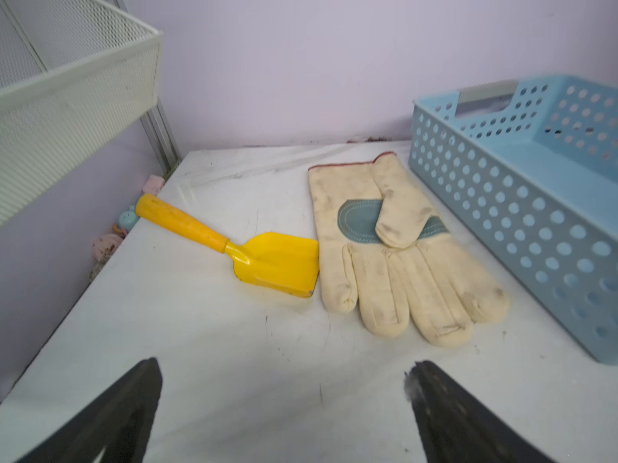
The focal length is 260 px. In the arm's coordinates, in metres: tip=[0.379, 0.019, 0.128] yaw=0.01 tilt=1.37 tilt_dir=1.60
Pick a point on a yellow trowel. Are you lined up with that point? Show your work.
Yellow trowel: at (275, 261)
Spot straight below the gripper: (308, 457)
Gap right in the picture ≈ -0.023 m
Gap up in the picture ≈ 0.143 m
Picture right, in the arm's axes = (cos(yaw), sin(yaw)) = (cos(0.01), sin(0.01)) = (1.000, 0.010)
Picture up, in the arm's axes = (-sin(yaw), cos(yaw)) = (-0.010, 1.000)
Move = gap right × picture right + gap up × picture up = -0.023 × (1.000, 0.010) + 0.143 × (-0.010, 1.000) = (-0.024, 0.143) m
Goal = tip + move = (0.379, 0.019) + (-0.024, 0.143) = (0.355, 0.162) m
Length of the move = √((-0.024)² + 0.143²) = 0.145 m
Lined up (within 0.02 m)? 0.145 ≥ 0.02, so no
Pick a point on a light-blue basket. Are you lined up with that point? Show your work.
Light-blue basket: at (548, 171)
Spot straight below the gripper: (308, 457)
Gap right in the picture ≈ 0.328 m
Gap up in the picture ≈ 0.260 m
Picture right, in the arm's axes = (cos(yaw), sin(yaw)) = (cos(0.01), sin(0.01)) = (1.000, 0.010)
Picture up, in the arm's axes = (-sin(yaw), cos(yaw)) = (-0.010, 1.000)
Move = gap right × picture right + gap up × picture up = 0.328 × (1.000, 0.010) + 0.260 × (-0.010, 1.000) = (0.325, 0.263) m
Goal = tip + move = (0.379, 0.019) + (0.325, 0.263) = (0.704, 0.282) m
Length of the move = √(0.325² + 0.263²) = 0.418 m
Lined up (within 0.02 m)? 0.418 ≥ 0.02, so no
